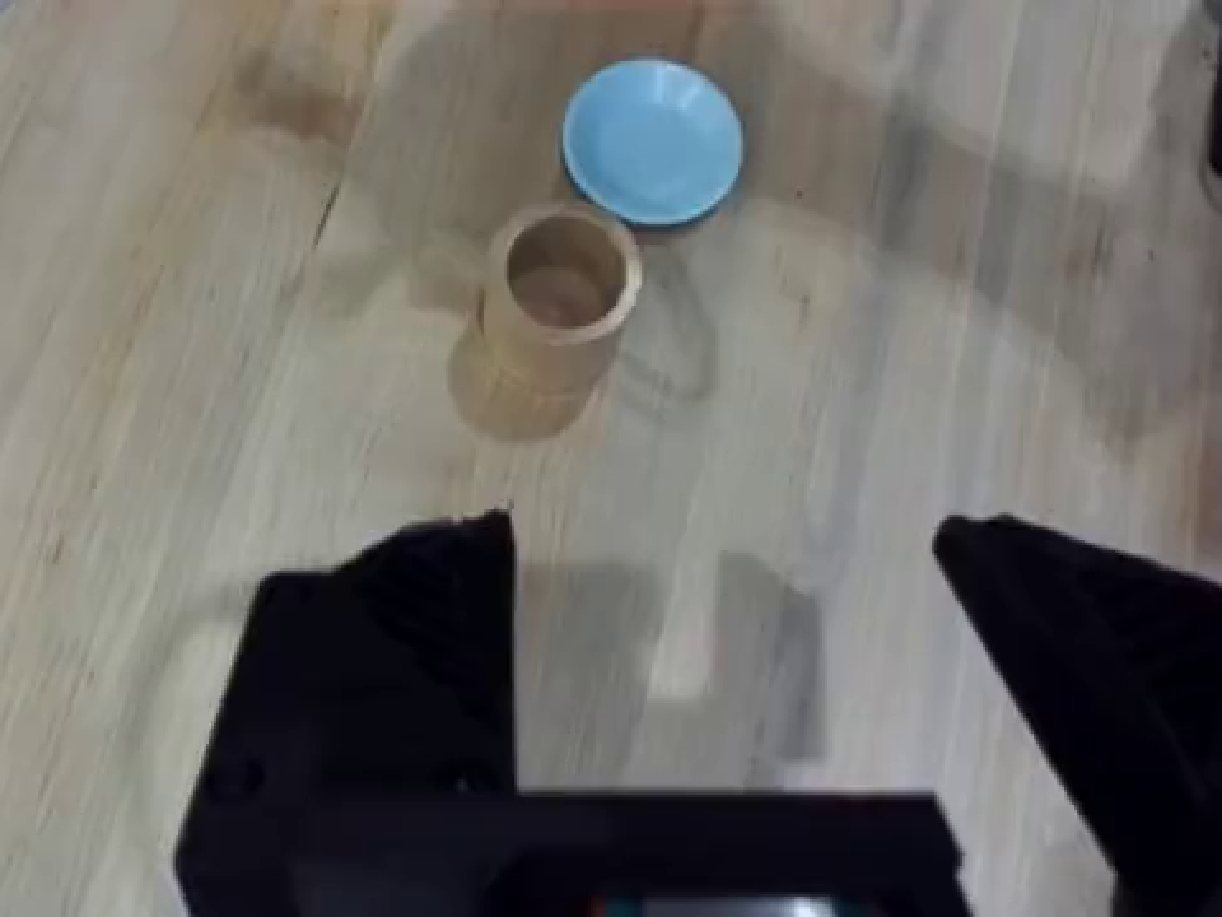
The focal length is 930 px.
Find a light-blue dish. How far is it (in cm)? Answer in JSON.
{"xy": [653, 118], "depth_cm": 41.2}
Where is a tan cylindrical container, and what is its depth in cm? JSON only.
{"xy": [566, 271], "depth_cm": 37.6}
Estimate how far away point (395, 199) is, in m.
0.40
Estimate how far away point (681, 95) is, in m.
0.41
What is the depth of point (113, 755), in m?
0.35
